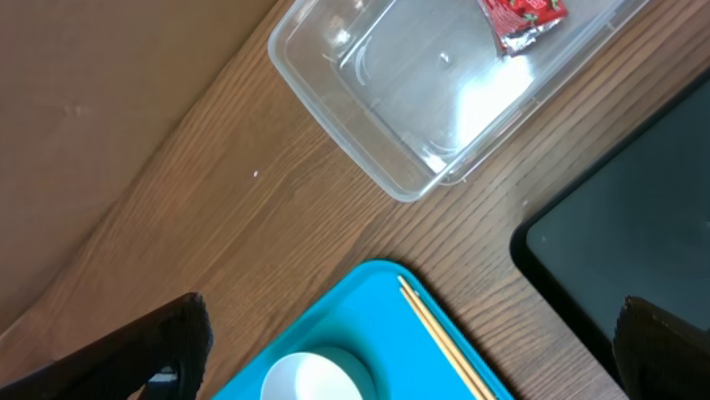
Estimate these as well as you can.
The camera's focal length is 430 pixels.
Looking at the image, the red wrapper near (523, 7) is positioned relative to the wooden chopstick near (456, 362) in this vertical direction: up.
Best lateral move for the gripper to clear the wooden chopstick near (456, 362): left.
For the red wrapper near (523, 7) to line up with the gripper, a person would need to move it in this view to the left.
